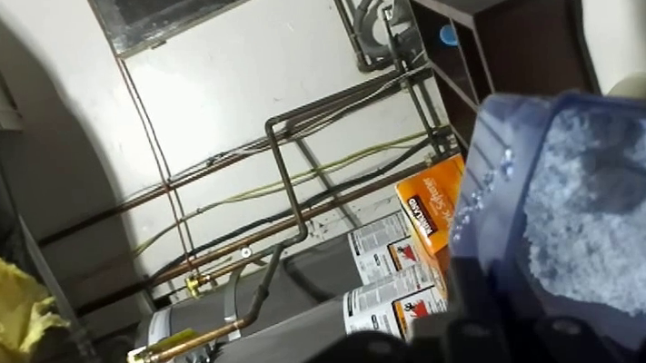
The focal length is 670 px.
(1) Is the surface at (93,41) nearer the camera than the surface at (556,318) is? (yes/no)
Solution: no
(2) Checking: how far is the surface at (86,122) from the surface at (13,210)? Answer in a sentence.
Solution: It's about 0.82 metres.
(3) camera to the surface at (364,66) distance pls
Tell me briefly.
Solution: About 2.67 metres from the camera.
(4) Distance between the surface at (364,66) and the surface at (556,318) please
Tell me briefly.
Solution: Looks like 2.59 metres.
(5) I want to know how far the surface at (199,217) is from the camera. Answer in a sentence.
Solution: I'd say 2.90 metres.
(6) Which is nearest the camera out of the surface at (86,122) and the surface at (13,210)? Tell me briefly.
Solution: The surface at (13,210), I think.
